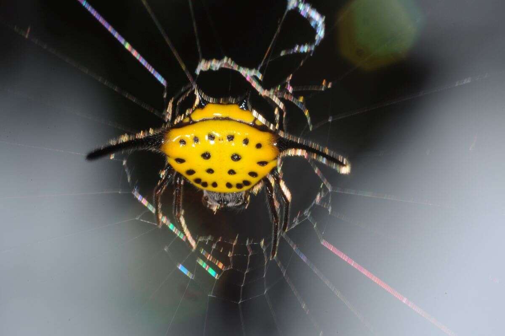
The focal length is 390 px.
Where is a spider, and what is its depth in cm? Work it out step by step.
Pixel: (221, 159)
Endpoints: (88, 154), (349, 170)
Span in the image = √((349 − 88)² + (170 − 154)²) = 261 px
True span ≈ 1.8 cm
Distance from the camera = focal length × true span ÷ span in the image = 390 × 1.8 ÷ 261 = 2.7 cm
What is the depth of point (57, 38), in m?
0.040
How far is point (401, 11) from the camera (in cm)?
3.5
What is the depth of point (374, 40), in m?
0.038
